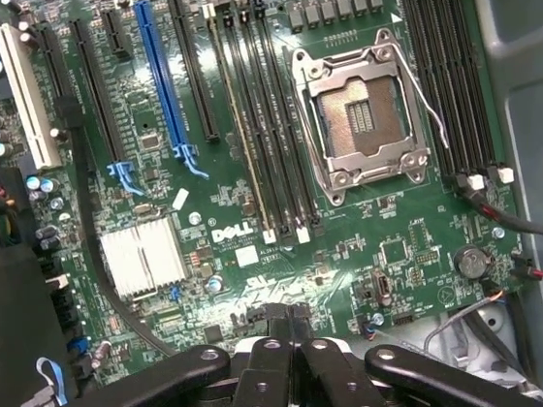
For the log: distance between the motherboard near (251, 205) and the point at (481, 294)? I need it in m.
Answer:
0.171 meters
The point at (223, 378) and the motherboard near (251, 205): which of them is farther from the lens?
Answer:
the motherboard near (251, 205)
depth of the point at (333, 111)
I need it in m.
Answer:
0.245 meters
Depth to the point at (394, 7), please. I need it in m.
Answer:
0.245 meters
